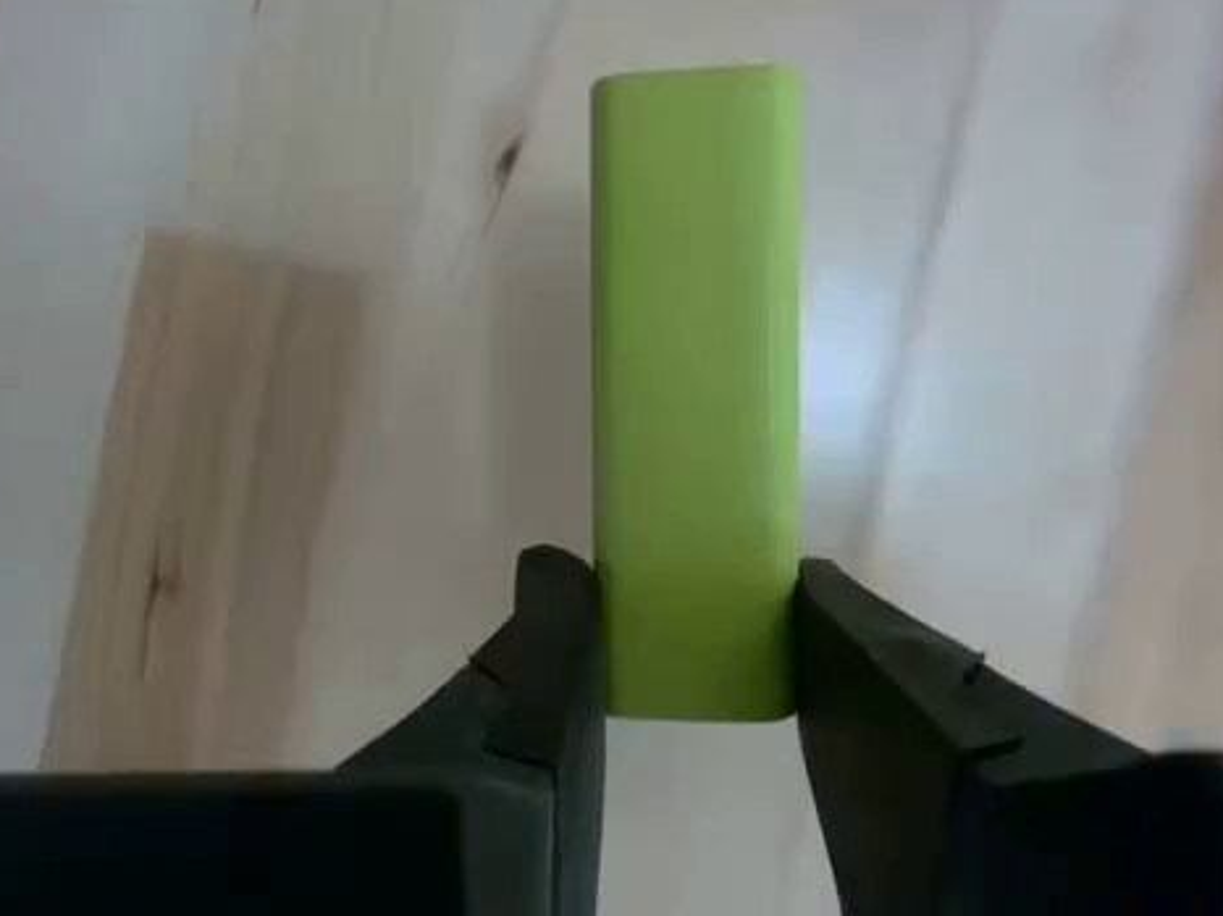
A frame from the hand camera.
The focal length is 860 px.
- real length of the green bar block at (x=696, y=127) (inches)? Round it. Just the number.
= 3
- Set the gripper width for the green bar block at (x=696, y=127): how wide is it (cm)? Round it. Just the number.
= 2
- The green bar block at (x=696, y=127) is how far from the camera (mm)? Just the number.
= 94
